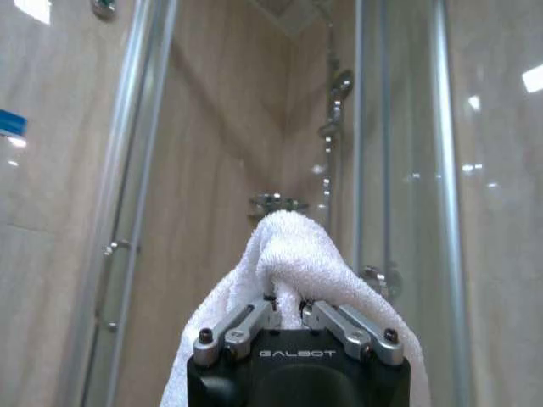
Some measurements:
point (102, 215) camera range (cm) ... 104.6
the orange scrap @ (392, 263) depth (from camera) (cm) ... not found
point (73, 244) depth value (cm) ... 100.3
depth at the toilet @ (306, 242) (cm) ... not visible
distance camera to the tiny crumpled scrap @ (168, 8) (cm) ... not in the image
